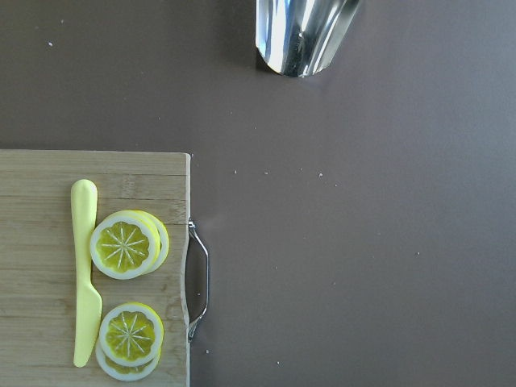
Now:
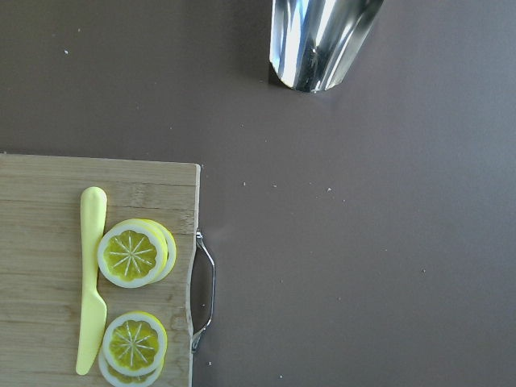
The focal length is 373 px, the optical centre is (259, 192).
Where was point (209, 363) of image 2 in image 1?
[206, 351]
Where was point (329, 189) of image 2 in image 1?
[320, 174]
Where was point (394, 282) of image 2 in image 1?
[388, 265]
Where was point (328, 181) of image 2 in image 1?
[319, 166]
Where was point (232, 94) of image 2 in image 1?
[220, 82]
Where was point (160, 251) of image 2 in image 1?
[152, 241]
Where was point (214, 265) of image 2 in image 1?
[207, 254]
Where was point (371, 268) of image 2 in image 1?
[364, 251]
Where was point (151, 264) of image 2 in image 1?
[144, 254]
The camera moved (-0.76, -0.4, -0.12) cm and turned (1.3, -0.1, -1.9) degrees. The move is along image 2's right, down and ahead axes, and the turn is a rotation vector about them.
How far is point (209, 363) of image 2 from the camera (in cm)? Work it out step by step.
Same point in image 1: (206, 351)
Lens distortion: small
With the camera's turn undone = (206, 351) rotated by (-1.3, 0.1, 1.9) degrees = (201, 359)
Disparity in x = 201 - 209 = -8 px, too small to triangulate
Estimated depth: about 36.2 cm
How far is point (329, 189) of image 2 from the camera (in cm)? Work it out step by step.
Same point in image 1: (320, 174)
Lens distortion: small
With the camera's turn undone = (320, 174) rotated by (-1.3, 0.1, 1.9) degrees = (321, 185)
Disparity in x = 321 - 329 = -8 px, too small to triangulate
Estimated depth: about 35.6 cm
